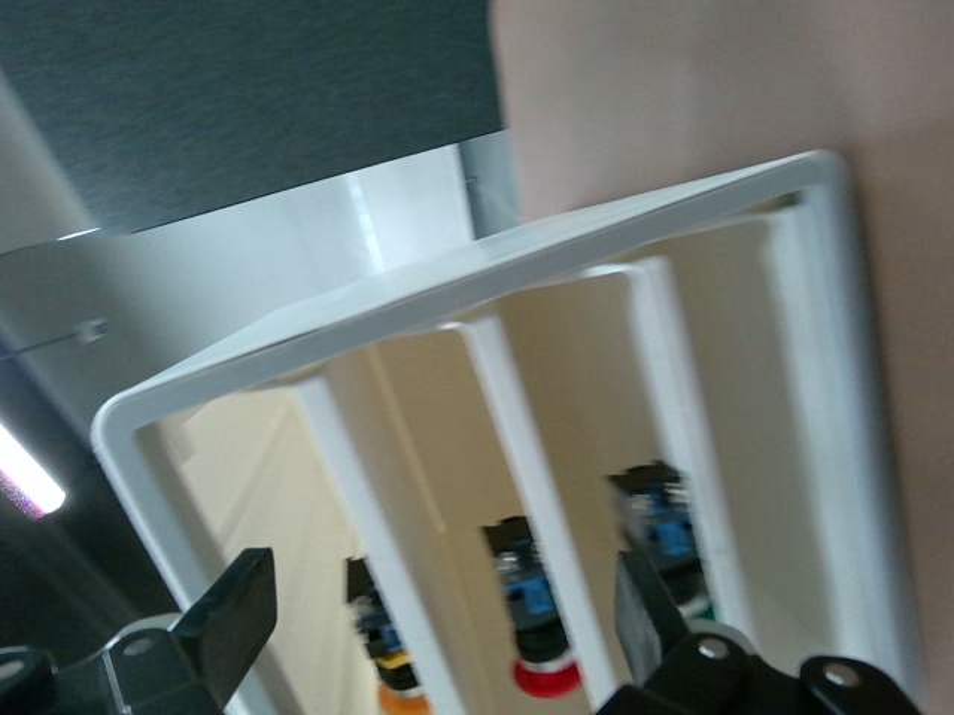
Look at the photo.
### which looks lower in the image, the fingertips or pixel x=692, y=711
In the image, pixel x=692, y=711 appears lower than the fingertips.

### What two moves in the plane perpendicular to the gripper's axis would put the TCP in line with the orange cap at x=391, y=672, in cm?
The sideways and vertical offset from the gripper's axis to the orange cap at x=391, y=672 is 3.3 cm left and 9.6 cm down.

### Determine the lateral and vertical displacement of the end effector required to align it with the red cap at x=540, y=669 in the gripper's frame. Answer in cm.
The sideways and vertical offset from the gripper's axis to the red cap at x=540, y=669 is 3.7 cm right and 8.8 cm down.

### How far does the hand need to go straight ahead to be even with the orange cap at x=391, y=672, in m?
The axial distance from the jaws to the orange cap at x=391, y=672 is 0.104 m.

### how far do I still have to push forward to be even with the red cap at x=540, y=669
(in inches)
To be level with the red cap at x=540, y=669, the gripper must still advance 3.7 in.

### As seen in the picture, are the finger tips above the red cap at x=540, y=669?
Yes.

